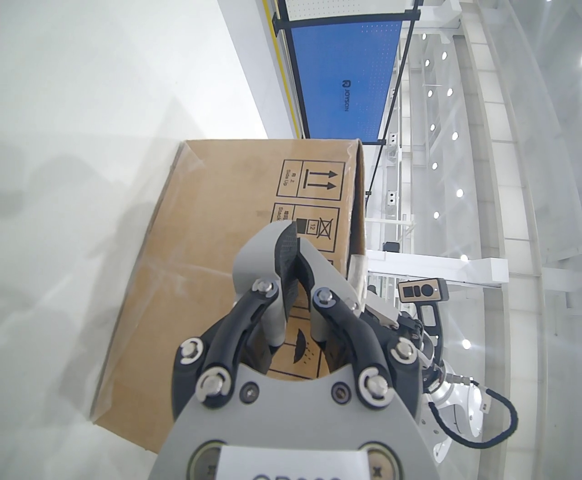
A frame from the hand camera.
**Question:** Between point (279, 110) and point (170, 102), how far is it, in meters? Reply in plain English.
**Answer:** distance from point (170, 102) to point (279, 110) is roughly 2.21 m

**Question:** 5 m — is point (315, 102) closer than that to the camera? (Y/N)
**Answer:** Y

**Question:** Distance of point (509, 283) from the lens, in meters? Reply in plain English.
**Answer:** Measured from the camera, point (509, 283) is 6.11 m away.

